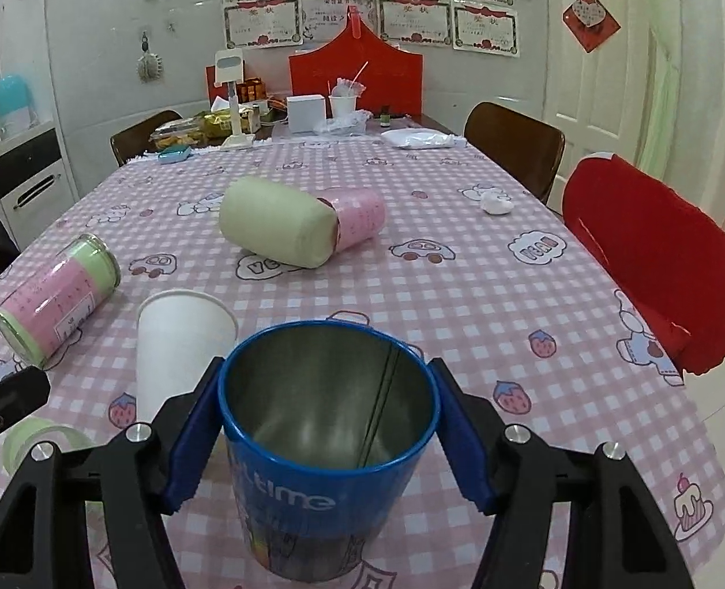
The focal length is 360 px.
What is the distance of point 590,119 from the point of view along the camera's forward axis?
5.482ft

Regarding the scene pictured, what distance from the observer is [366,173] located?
566 millimetres

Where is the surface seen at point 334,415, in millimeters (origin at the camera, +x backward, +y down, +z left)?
(-136, 48, 10)

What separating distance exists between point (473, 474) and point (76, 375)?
30.1 centimetres

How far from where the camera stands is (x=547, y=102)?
1.185m

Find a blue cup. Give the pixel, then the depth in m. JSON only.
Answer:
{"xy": [329, 451], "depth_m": 0.134}

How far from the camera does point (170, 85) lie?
3.333 ft

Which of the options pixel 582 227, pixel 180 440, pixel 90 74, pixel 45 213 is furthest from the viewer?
pixel 45 213

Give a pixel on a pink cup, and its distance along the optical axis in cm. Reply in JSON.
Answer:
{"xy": [357, 217], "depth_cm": 34.5}

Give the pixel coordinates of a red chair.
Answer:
[663,266]

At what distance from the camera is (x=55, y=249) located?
0.379 meters

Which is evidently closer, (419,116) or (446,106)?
(419,116)

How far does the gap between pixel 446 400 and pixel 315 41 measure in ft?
4.224

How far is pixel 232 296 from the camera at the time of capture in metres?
0.311

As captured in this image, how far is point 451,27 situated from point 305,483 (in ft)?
4.600

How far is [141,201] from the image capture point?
0.492 m

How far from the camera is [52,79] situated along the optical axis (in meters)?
0.854

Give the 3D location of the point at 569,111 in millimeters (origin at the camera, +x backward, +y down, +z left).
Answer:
(-1762, -1119, -1349)

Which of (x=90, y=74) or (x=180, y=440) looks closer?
(x=180, y=440)

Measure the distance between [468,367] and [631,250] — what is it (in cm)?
46.5
